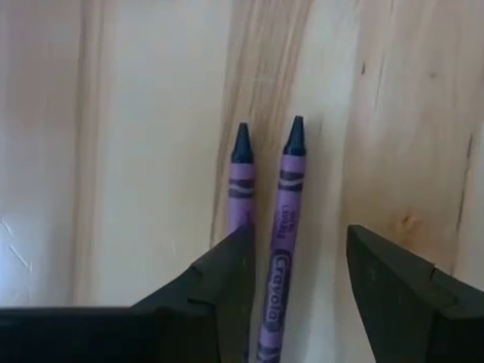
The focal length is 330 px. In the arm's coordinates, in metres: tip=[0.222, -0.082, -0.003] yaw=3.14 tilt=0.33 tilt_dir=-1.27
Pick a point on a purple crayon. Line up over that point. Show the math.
Purple crayon: at (293, 160)
Spot straight below the gripper: (303, 234)
Offset right in the image ≈ -0.003 m
Offset up in the image ≈ 0.026 m
Image right, in the arm's axes = (cos(yaw), sin(yaw)) = (cos(3.14), sin(3.14)) = (-1.000, 0.002)
Image up, in the arm's axes = (-sin(yaw), cos(yaw)) = (-0.002, -1.000)
Move = offset right · image right + offset up · image up = -0.003 · (-1.000, 0.002) + 0.026 · (-0.002, -1.000) = (0.003, -0.026) m
New position = tip + move = (0.222, -0.082) + (0.003, -0.026) = (0.225, -0.108) m
Length of the move = √(0.003² + (-0.026)²) = 0.026 m
Already lined up (within 0.02 m)? 0.026 ≥ 0.02, so no
